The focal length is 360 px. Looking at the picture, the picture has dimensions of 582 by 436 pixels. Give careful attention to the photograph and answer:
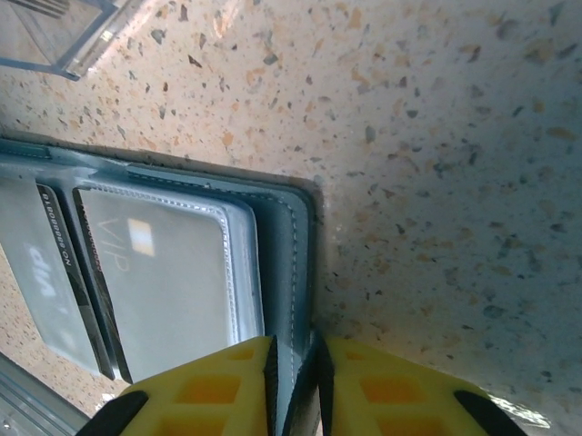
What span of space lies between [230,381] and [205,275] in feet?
0.111

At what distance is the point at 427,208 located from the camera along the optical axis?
7.1 cm

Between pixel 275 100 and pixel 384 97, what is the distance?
0.024 meters

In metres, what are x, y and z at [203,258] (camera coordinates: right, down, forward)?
(-0.023, 0.010, 0.094)

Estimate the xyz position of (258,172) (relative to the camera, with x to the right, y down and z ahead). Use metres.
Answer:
(-0.008, -0.012, 0.087)

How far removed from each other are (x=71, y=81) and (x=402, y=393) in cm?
12.2

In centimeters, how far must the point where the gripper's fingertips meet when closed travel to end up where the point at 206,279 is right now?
3.1

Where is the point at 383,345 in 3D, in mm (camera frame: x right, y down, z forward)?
(23, 32, 91)

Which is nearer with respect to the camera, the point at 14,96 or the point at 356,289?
the point at 356,289

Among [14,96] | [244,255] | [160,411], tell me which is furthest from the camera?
[14,96]

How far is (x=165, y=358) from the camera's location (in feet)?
0.406

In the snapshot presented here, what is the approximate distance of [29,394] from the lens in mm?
282

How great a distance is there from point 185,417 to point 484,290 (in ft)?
0.201

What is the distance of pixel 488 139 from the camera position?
61 millimetres

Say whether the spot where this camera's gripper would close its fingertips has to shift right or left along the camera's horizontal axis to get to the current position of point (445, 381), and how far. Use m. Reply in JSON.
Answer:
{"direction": "right", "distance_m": 0.027}

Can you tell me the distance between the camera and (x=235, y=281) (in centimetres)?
9.2

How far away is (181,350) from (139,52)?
0.295ft

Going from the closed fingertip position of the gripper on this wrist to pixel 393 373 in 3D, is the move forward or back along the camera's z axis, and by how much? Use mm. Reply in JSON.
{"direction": "back", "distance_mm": 23}

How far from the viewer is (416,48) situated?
0.061 metres

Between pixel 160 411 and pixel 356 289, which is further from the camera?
pixel 356 289

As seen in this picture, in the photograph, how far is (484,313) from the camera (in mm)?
74

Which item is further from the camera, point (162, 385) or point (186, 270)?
point (186, 270)

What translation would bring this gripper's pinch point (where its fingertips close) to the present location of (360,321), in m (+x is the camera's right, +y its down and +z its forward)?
(0.016, -0.009, -0.002)

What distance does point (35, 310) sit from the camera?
16.4cm

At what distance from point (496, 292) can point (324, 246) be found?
0.038 m

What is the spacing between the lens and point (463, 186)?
0.218 ft

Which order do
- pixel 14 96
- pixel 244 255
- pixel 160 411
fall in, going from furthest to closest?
pixel 14 96, pixel 244 255, pixel 160 411
